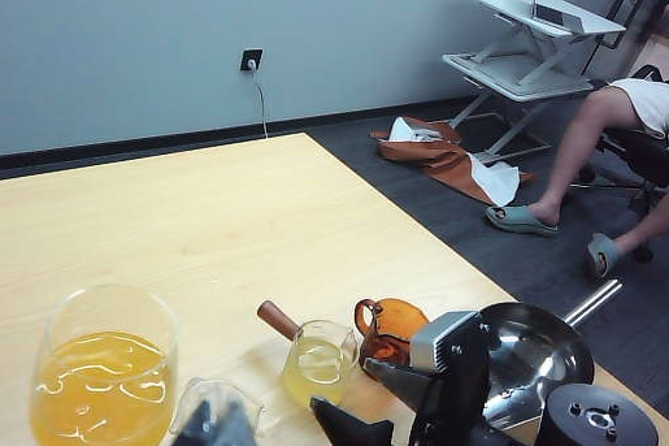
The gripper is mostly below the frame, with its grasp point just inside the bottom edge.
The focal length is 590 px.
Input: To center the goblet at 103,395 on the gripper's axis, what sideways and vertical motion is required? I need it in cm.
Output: Left 7.5 centimeters, down 14.9 centimeters.
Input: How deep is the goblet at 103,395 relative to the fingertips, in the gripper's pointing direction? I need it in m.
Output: 0.139 meters.
